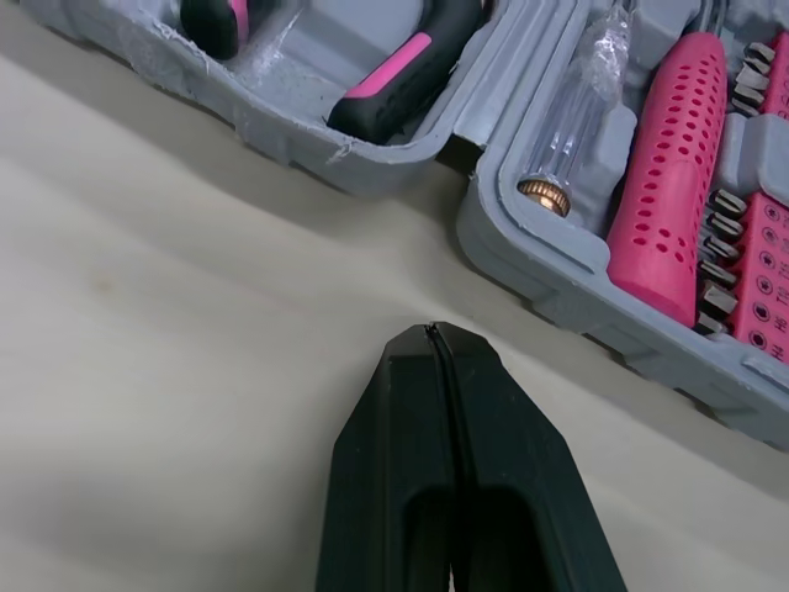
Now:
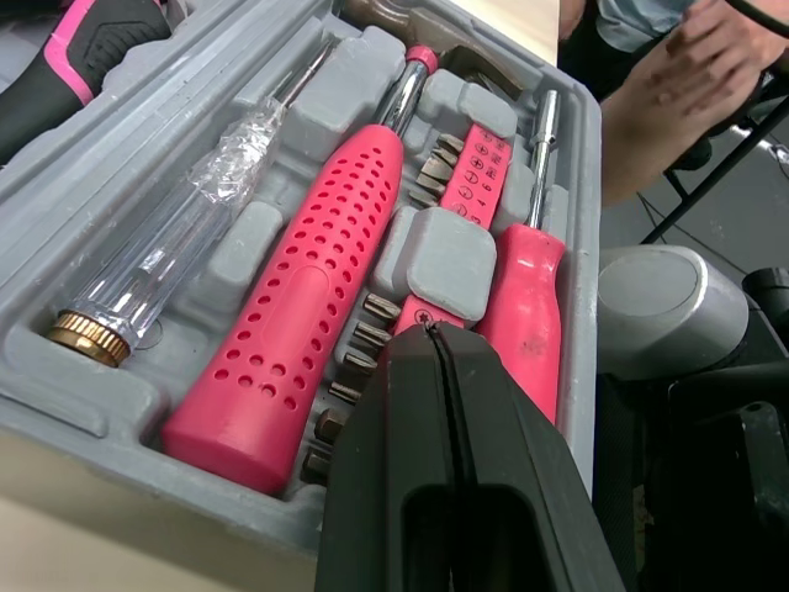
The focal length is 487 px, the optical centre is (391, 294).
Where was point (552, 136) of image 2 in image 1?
out of view
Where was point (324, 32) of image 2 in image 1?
out of view
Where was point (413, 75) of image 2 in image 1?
out of view
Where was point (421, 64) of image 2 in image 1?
out of view
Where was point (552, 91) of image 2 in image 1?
out of view
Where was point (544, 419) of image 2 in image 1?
on the gripper
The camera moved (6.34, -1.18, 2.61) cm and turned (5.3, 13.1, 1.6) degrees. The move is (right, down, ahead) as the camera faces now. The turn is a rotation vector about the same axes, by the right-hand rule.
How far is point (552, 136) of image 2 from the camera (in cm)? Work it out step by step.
In image 1: out of view, so can't triangulate
Depth by eye ≈ 18.0 cm
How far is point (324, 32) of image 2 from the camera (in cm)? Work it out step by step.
In image 1: out of view, so can't triangulate
Depth by eye ≈ 15.5 cm
